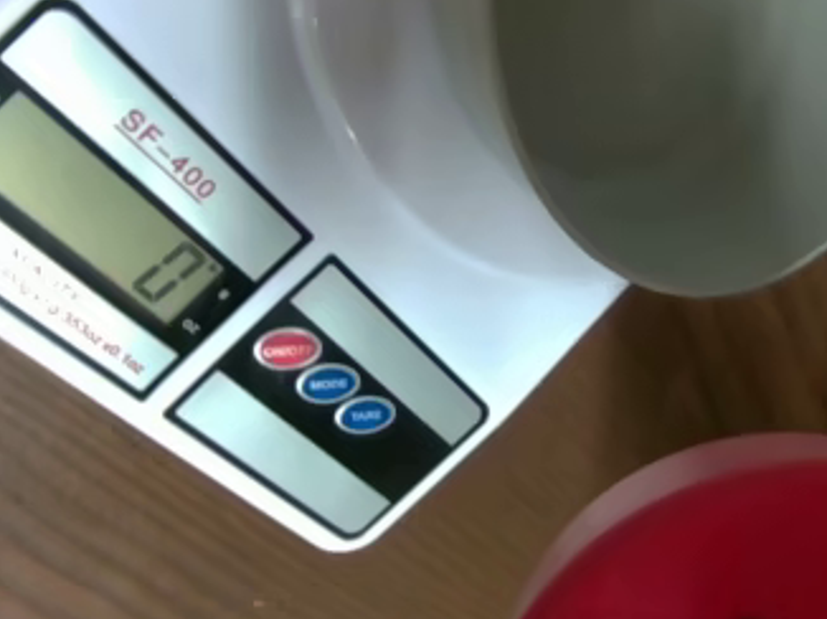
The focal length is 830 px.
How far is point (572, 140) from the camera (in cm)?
18.8
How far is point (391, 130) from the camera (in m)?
0.168
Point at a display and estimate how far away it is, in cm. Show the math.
Position in the image: (26, 156)
Edge pixels: (62, 243), (120, 175)
Size in the image = √((120 - 62)² + (243 - 175)²) = 89 px
True size ≈ 1.8 cm
Distance from the camera = focal length · true size / size in the image = 830 · 1.8 / 89 = 16.8 cm
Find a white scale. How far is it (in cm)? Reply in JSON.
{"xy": [110, 173], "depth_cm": 16.6}
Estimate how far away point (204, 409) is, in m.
0.199
